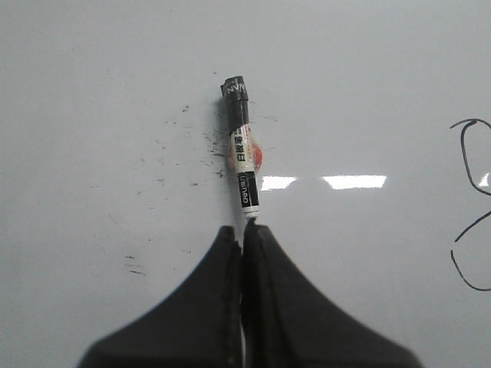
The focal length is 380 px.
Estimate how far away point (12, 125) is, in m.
0.33
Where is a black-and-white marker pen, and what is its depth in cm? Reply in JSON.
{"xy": [234, 92], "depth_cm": 30.7}
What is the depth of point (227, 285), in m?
0.09
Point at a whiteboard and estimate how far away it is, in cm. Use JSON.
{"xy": [118, 191], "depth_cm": 32.4}
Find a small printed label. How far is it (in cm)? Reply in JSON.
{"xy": [248, 188], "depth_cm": 30.0}
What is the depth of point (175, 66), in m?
0.34
